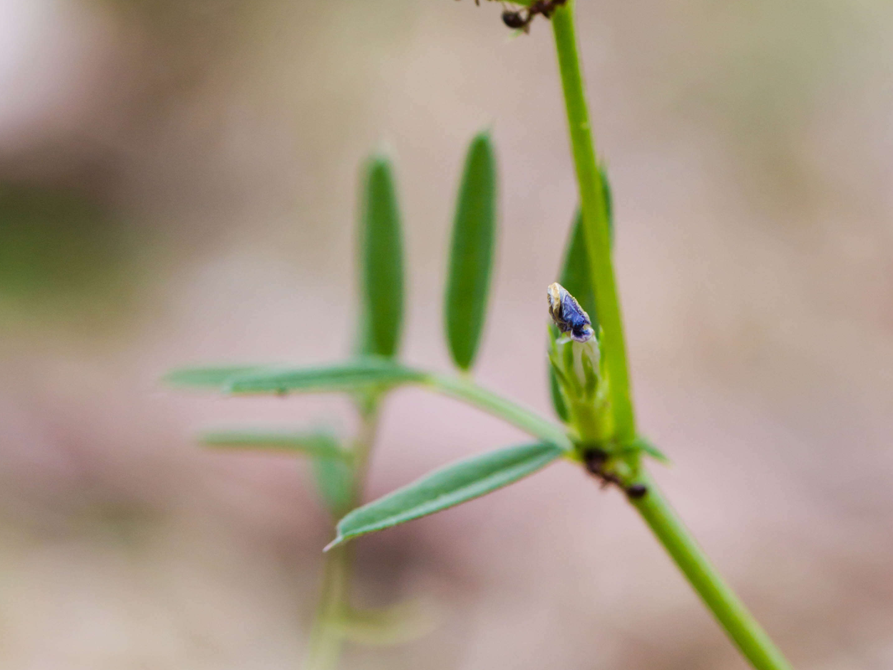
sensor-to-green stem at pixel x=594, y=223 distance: 17.7 centimetres.
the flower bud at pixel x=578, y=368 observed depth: 18.1 centimetres.
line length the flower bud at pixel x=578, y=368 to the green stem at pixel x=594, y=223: 1.2 centimetres.
